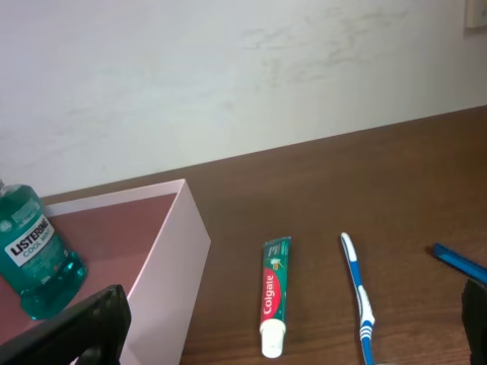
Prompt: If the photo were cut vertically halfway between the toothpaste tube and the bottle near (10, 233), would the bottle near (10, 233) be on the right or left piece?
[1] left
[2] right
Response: 1

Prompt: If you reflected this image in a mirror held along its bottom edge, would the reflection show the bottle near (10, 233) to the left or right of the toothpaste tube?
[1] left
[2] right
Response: 1

